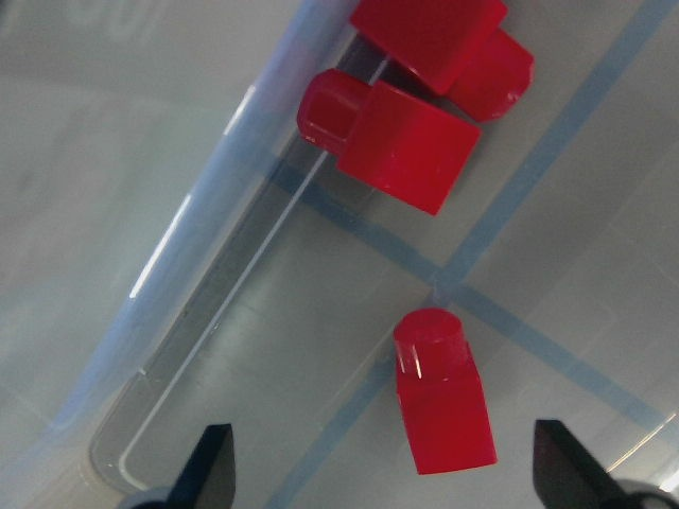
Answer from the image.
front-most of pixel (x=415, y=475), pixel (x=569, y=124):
pixel (x=569, y=124)
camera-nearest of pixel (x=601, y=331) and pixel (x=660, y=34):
pixel (x=660, y=34)
